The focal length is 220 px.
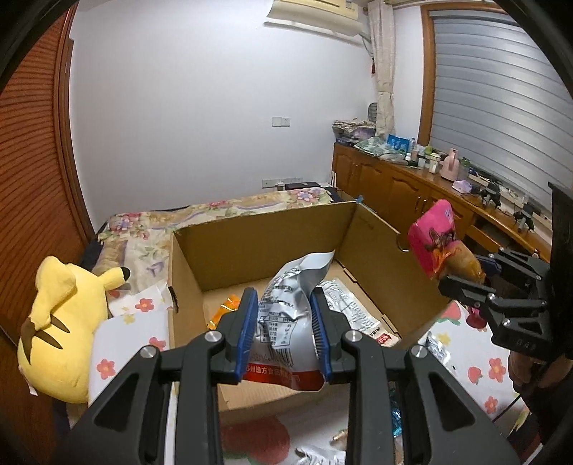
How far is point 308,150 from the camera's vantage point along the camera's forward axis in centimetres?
204.4

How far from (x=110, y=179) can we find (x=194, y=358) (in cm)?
211.3

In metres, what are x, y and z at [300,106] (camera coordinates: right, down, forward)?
(0.145, -1.206, 1.761)

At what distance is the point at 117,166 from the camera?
1.417 metres

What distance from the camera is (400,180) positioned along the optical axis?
140.5 cm

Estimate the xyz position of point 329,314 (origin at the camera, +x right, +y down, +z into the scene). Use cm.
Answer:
(2.0, 3.4, 9.2)

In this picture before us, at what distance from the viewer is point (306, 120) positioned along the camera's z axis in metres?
1.858

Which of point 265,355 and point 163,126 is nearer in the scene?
point 265,355

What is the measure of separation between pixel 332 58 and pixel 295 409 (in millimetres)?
2387

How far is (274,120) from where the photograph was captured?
1.763 metres

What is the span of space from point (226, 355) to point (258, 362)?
0.101 feet

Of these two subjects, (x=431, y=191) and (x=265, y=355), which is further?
(x=431, y=191)

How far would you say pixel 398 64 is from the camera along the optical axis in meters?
1.366

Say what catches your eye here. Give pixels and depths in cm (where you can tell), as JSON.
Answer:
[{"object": "white packet", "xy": [352, 311], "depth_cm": 30.7}, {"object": "yellow plush toy", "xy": [61, 322]}, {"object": "pink packet", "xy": [431, 232], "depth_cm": 14.6}, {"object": "crinkled silver snack packet", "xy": [286, 318], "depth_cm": 9.6}, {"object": "wooden cabinet", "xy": [394, 185], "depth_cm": 147.8}, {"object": "orange packet", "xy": [229, 307]}]

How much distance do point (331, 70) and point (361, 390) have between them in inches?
91.30

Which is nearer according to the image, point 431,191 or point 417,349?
point 417,349

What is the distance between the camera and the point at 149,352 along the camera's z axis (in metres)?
0.062

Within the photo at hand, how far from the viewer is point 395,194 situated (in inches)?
58.51
